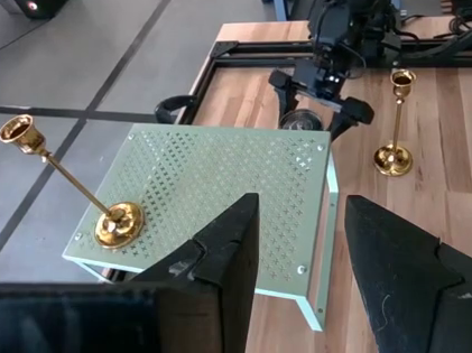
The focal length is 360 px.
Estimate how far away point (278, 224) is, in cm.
43.8
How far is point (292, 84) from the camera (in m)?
0.633
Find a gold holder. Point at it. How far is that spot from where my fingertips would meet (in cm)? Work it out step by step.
Where the fingertips would meet: at (303, 217), depth ≈ 11.0 cm
Gold holder: at (119, 224), depth ≈ 46.0 cm
Forward = object depth − fingertip depth = 46.0 − 11.0 = 35.0 cm
Right of the fingertips ≈ -20.1 cm
Down from the fingertips ≈ 7.0 cm
Straight-line distance = √(forward² + right² + down²) = √(35.0² + (-20.1)² + 7.0²) = 41.0 cm
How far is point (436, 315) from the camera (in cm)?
5.9
